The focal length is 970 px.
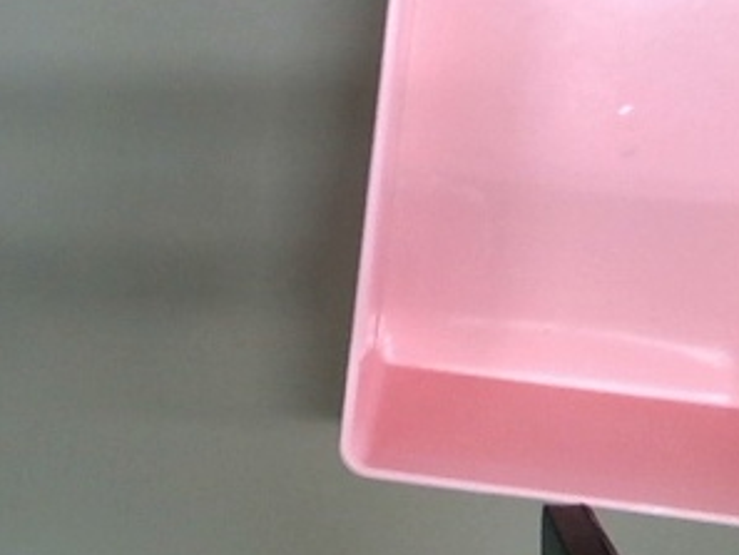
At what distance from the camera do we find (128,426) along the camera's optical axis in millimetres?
554

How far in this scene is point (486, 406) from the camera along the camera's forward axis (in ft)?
1.649

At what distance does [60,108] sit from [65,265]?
8.7 centimetres

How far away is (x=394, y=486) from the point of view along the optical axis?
557mm

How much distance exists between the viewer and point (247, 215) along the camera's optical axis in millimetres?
508

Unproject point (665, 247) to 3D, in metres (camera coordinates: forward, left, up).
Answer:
(0.501, -0.151, 0.016)

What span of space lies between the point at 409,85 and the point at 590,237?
0.122 meters

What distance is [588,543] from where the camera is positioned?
139 mm

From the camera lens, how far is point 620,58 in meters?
0.470

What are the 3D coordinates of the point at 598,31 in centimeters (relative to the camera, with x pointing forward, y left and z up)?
(46.6, -11.2, 12.1)

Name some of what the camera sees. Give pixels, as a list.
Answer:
- pink bin (379, 317)

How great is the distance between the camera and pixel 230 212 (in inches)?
20.01

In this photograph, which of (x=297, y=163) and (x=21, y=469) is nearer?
(x=297, y=163)

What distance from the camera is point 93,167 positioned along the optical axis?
50.4 cm

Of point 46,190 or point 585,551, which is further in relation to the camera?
point 46,190

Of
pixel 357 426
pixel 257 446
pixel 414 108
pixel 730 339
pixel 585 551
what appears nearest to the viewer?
pixel 585 551

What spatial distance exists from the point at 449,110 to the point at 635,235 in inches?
4.54

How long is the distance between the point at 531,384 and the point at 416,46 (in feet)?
0.623
